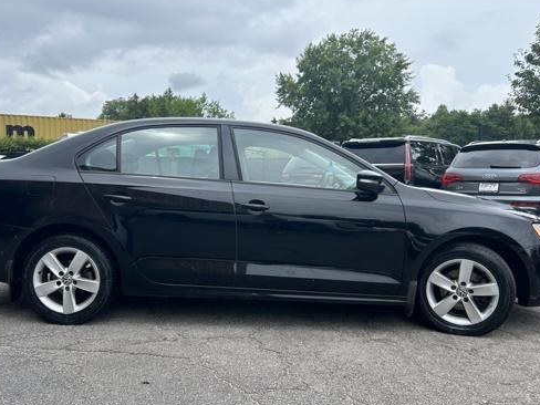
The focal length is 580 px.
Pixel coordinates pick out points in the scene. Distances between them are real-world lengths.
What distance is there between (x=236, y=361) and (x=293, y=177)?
1.51 meters

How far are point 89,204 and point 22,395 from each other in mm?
1616

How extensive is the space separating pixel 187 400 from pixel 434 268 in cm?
227

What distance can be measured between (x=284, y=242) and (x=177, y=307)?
1220 millimetres

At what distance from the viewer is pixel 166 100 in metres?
73.8

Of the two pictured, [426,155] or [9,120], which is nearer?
[426,155]

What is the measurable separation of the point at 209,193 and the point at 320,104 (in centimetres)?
4769

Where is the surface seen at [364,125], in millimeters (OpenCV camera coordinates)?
(8139, -6622, 50346)

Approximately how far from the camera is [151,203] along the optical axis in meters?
4.32

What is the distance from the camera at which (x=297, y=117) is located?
5175cm

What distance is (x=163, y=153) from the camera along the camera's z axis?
4.50 m

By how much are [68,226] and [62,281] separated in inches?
16.4

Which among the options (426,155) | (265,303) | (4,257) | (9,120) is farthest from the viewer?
(9,120)

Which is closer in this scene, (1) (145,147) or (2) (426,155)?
(1) (145,147)

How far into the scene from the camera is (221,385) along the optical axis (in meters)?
3.28

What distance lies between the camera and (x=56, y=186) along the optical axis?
4.31 meters

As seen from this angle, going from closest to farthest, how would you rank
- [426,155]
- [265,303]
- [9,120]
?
[265,303] → [426,155] → [9,120]

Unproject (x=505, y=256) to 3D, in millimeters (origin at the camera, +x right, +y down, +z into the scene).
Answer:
(1853, 424, 4617)

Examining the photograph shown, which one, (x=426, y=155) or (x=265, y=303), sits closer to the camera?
(x=265, y=303)

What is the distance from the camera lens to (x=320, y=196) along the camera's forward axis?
441cm

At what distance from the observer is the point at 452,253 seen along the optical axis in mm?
4439

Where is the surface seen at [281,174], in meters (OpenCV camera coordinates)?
(0.09, -0.22, 4.50)

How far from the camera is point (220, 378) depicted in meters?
3.38
